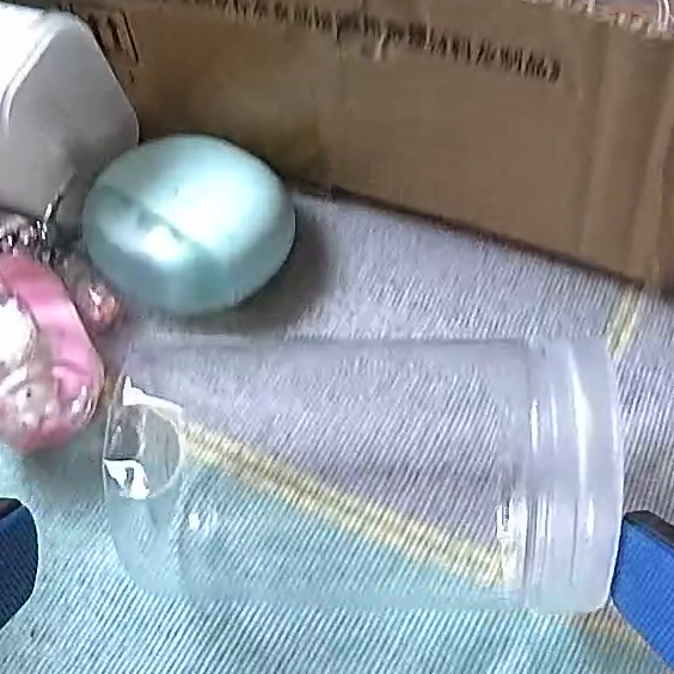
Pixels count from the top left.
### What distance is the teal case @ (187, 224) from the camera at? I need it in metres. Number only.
0.222

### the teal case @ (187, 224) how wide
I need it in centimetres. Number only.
5.0

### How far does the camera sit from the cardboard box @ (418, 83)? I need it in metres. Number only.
0.201

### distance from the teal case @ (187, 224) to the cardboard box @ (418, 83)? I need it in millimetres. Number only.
67

